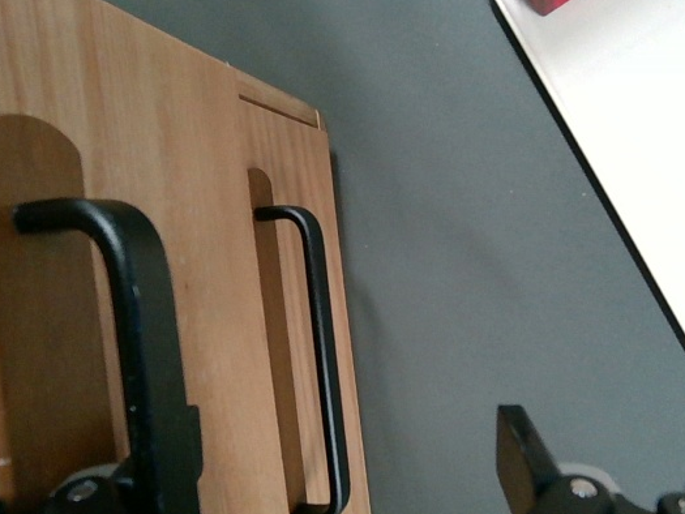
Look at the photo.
> which one closer to camera, point column 30, row 161 or point column 656, row 3?
point column 30, row 161
> which one closer to camera, point column 536, row 440 or point column 119, row 67?
point column 536, row 440
> which one closer to camera, point column 591, row 376 or point column 112, row 26?
point column 112, row 26
> how far away is point column 499, row 7 from the camera in this shot
13 in
> Could you work out the distance between point column 499, row 7 and point column 591, row 376?
10 in
> what is distance between point column 119, row 67 and point column 536, row 440
7 in
